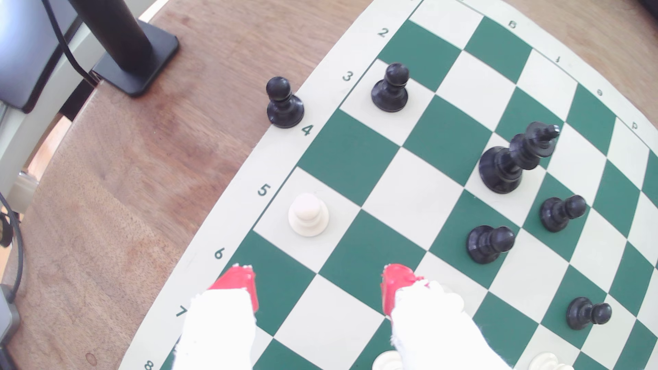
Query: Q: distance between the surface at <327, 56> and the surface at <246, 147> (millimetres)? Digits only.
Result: 66
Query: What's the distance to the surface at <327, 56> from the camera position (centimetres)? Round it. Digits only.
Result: 22
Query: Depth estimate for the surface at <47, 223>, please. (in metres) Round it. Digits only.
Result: 0.19
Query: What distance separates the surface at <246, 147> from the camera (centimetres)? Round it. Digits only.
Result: 20
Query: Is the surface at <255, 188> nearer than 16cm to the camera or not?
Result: No
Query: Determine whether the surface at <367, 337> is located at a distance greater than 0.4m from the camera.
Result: No
